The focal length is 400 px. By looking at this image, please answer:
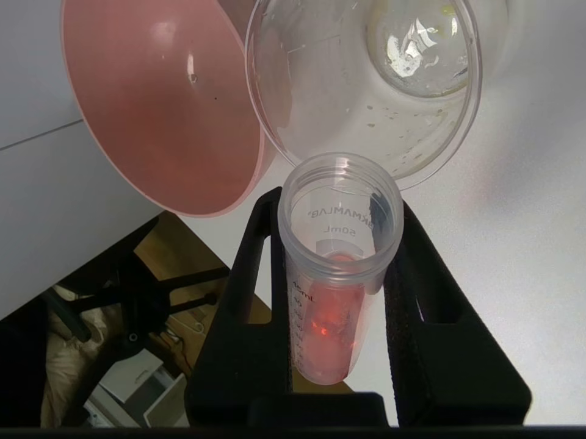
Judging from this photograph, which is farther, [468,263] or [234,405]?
[468,263]

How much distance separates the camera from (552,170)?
20.5 centimetres

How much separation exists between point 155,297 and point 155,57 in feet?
3.65

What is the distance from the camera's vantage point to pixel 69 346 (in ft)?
3.58

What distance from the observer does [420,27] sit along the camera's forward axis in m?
0.20

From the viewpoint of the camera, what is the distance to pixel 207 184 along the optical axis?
27.2cm

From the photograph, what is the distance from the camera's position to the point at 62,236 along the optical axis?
1.910 ft

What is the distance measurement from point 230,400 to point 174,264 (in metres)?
2.02

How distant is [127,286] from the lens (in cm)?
116.9

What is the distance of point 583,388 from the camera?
10.18 inches

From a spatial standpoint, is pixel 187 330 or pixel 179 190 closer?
pixel 179 190

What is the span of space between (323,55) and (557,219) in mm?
163

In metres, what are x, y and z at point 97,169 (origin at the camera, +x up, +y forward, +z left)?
(0.067, 0.525, 0.261)

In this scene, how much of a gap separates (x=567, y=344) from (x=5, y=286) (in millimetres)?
661

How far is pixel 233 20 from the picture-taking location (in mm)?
169

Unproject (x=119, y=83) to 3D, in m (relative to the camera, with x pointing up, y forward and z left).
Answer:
(0.094, 0.271, 0.120)

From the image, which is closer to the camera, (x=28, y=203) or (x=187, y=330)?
(x=28, y=203)

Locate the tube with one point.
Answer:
[332, 286]
